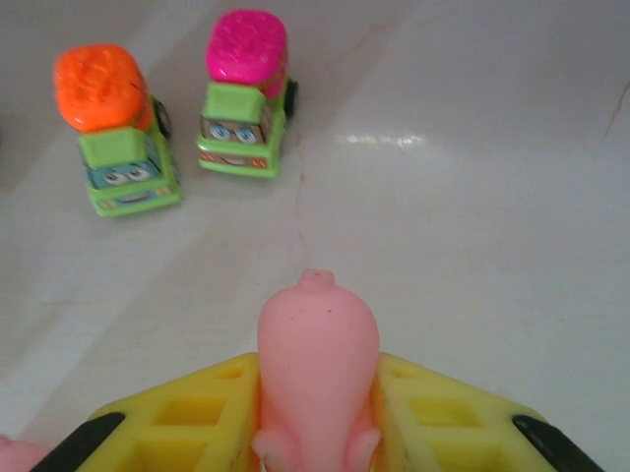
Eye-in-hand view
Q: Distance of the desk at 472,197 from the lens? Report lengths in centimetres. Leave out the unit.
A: 14.6
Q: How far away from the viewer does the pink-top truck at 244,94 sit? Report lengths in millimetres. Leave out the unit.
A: 123
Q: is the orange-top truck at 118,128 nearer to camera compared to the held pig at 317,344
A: no
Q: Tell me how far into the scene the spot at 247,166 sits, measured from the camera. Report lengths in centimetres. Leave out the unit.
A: 13.7
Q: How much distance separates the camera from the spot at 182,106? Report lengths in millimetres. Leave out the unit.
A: 156
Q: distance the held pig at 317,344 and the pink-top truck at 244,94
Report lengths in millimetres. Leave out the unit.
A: 84
